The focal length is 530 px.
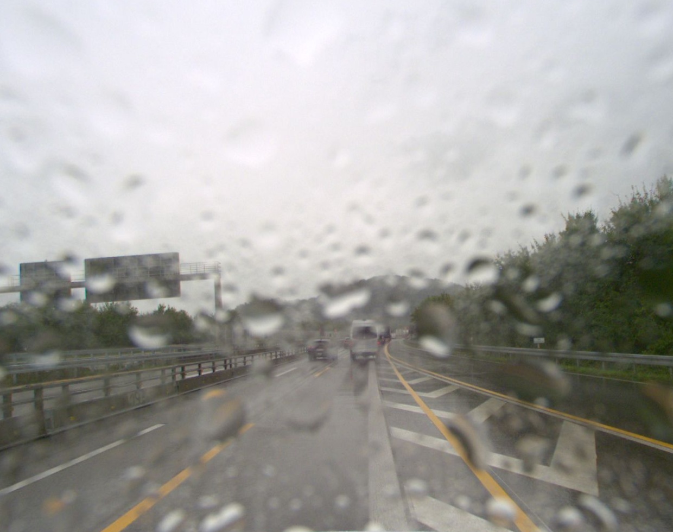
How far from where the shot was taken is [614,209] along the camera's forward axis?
1046 inches

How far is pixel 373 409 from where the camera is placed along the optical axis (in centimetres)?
1074

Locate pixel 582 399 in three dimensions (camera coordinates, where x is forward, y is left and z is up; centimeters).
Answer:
(2384, -1162, -624)

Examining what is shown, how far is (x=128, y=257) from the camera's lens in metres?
51.7

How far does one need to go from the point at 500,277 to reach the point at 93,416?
33.0 metres

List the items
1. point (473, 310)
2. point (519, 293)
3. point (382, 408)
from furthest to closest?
point (473, 310) > point (519, 293) > point (382, 408)

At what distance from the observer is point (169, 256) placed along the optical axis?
51.4m

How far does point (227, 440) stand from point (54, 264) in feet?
168

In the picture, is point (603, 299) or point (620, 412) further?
point (603, 299)

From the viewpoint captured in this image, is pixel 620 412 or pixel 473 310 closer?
pixel 620 412

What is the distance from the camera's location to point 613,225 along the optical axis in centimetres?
2326

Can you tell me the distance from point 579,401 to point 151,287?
3986 cm

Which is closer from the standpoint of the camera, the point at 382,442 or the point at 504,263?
the point at 382,442

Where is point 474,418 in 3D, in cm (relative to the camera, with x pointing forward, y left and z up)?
(938, -255, -278)

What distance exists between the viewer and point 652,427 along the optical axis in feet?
26.2

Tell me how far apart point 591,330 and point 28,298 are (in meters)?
49.7

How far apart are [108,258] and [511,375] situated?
40190mm

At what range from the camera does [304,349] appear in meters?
41.9

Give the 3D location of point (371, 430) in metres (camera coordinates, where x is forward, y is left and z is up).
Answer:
(8.10, -0.56, -2.59)

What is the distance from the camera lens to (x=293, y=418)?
9.64 metres

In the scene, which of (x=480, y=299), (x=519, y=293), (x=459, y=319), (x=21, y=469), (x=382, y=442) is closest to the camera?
(x=382, y=442)

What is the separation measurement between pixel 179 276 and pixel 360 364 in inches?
938

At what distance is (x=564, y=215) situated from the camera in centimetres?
3050
